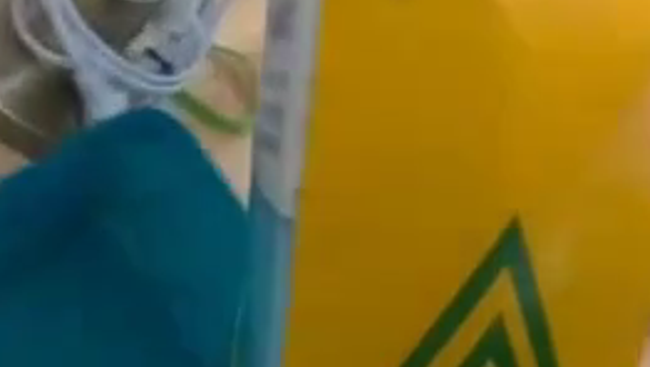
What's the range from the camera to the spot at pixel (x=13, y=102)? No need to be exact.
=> 32 cm
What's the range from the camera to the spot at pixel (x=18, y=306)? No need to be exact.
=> 30 cm
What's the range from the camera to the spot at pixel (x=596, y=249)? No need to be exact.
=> 6 cm
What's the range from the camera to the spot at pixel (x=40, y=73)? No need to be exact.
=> 33 cm
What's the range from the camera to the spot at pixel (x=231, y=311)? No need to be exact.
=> 32 cm
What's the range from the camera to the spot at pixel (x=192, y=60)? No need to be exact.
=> 33 cm
